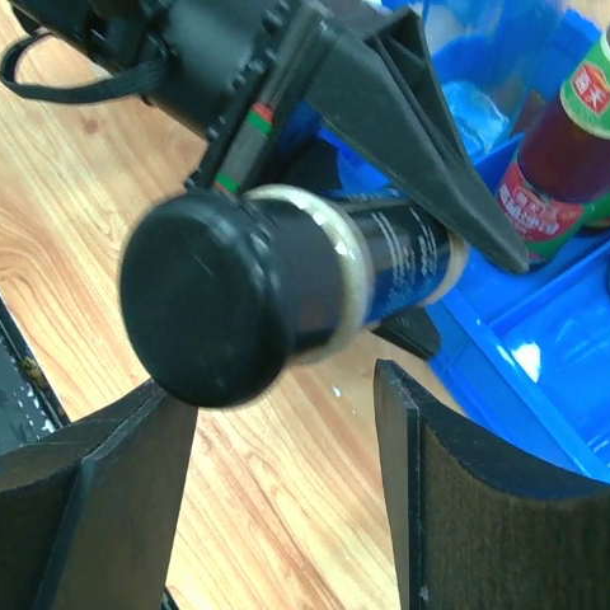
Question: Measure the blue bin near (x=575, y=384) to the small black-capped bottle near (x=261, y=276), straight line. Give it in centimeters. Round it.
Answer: That's roughly 29 centimeters.

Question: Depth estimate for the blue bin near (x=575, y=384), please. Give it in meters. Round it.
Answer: It's about 0.32 meters away.

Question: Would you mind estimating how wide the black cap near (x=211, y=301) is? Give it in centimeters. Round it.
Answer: Probably around 4 centimeters.

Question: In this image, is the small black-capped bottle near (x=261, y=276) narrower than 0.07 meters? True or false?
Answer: True.

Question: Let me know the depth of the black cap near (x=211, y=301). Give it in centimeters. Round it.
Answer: Roughly 10 centimeters from the viewpoint.

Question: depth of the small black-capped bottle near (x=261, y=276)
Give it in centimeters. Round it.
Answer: 10 centimeters, roughly.

